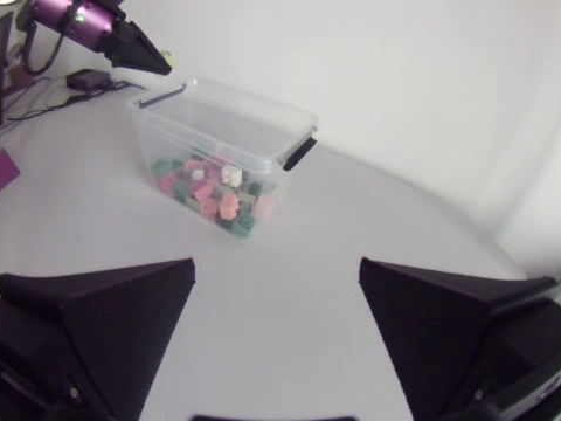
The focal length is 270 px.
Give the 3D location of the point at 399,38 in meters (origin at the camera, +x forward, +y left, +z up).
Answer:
(0.466, -0.271, 0.387)

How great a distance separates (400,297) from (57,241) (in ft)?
1.634

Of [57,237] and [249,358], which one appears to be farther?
[57,237]

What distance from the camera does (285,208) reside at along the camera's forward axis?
505mm

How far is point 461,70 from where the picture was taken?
44.4cm

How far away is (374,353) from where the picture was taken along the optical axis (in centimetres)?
32.2

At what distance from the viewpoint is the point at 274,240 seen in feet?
1.459

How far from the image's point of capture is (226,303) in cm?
34.6

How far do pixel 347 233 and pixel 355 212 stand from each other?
6.9 cm

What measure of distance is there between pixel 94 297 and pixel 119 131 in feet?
2.348

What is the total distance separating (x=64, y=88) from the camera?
797 mm

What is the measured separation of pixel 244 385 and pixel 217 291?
0.138 m

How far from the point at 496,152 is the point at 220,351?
0.738 metres

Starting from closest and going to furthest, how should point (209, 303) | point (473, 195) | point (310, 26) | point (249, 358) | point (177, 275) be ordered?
point (177, 275)
point (249, 358)
point (209, 303)
point (310, 26)
point (473, 195)

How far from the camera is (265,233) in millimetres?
452

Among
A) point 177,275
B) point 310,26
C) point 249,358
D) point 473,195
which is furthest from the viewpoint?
point 473,195

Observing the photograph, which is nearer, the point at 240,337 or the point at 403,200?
the point at 240,337

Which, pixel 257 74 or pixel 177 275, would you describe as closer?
pixel 177 275

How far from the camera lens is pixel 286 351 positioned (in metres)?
0.312

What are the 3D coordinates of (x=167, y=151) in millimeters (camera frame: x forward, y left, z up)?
(375, 173, 89)

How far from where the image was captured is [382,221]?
530 mm

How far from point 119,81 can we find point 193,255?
0.880 metres

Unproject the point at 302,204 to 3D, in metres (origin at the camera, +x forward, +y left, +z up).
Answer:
(0.523, -0.043, 0.013)
